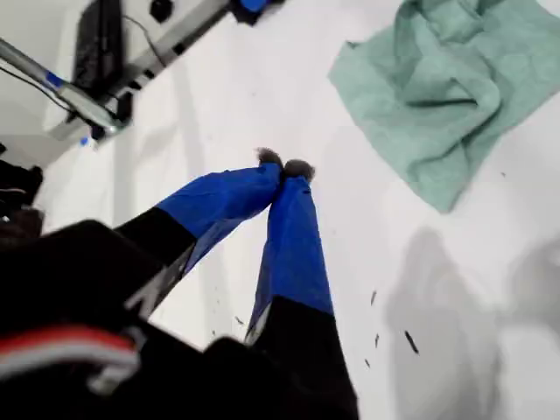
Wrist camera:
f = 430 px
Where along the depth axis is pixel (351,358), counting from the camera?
33.4 cm

